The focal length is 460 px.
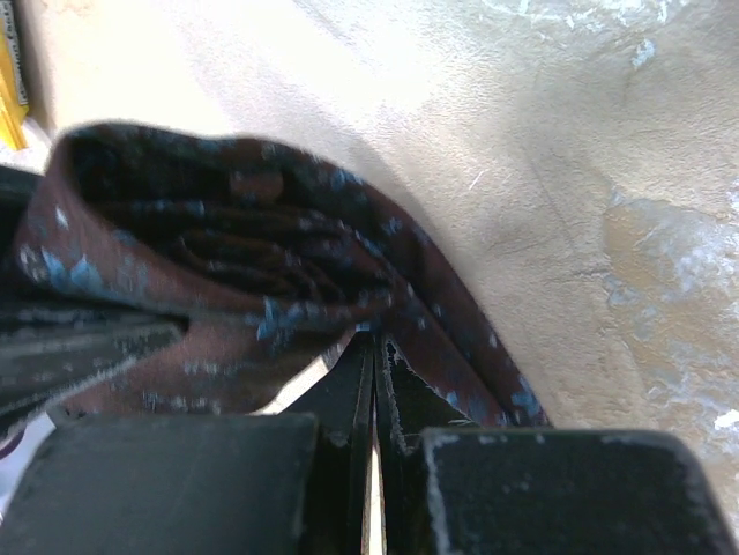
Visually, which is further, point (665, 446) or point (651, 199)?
point (651, 199)

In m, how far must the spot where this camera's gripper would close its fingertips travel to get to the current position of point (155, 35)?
0.153

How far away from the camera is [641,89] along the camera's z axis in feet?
0.336

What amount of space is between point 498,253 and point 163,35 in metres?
0.159

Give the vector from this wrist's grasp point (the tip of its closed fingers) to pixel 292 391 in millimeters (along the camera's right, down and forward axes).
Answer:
(-37, 30, 54)

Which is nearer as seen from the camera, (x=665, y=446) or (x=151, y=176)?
(x=665, y=446)

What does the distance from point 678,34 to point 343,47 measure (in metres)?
0.089

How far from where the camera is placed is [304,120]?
15.6 cm

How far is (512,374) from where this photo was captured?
139mm

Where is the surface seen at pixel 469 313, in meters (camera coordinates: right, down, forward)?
(0.028, 0.009, 0.139)

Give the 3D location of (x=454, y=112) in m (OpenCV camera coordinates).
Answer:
(0.021, -0.048, 0.127)

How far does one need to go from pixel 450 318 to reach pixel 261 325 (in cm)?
6.2

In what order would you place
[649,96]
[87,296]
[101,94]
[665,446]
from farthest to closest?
[101,94] → [649,96] → [87,296] → [665,446]

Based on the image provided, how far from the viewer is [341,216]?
0.126 meters

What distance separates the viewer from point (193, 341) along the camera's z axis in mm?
104

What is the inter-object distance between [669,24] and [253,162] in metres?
0.096

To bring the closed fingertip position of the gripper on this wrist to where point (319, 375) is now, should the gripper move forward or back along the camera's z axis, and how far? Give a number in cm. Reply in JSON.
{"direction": "forward", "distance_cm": 4.2}

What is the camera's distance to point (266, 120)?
16.5cm

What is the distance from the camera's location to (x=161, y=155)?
0.090 m

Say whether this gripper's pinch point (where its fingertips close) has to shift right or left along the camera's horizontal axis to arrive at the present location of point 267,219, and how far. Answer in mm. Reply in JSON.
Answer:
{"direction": "left", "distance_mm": 25}

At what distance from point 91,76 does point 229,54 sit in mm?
98

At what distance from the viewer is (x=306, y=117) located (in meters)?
0.155

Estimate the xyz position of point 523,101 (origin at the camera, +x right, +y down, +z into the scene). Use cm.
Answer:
(3.7, -4.7, 11.7)

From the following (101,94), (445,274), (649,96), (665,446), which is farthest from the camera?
(101,94)

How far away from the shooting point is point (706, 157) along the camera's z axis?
100mm

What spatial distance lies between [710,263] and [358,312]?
8.5 cm
